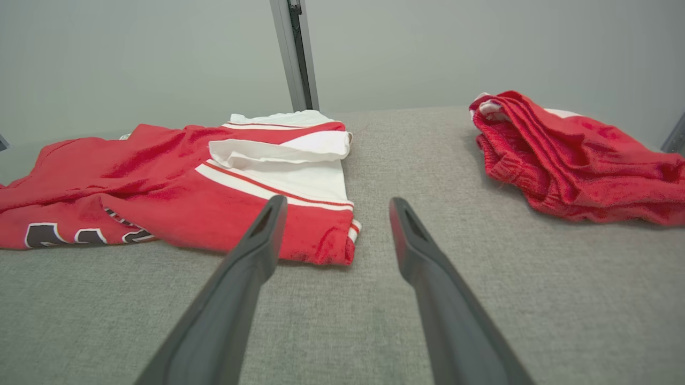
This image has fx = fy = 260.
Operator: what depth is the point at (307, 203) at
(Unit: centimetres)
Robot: The point at (307, 203) sits about 19.4 centimetres away.
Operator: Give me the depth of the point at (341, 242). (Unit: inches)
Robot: 6.5 inches, roughly.
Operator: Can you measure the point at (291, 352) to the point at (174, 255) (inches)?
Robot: I'd say 4.6 inches.
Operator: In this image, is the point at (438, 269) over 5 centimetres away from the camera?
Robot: yes
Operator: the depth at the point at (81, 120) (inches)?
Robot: It's roughly 28.9 inches from the lens.
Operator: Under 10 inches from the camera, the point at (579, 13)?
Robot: no
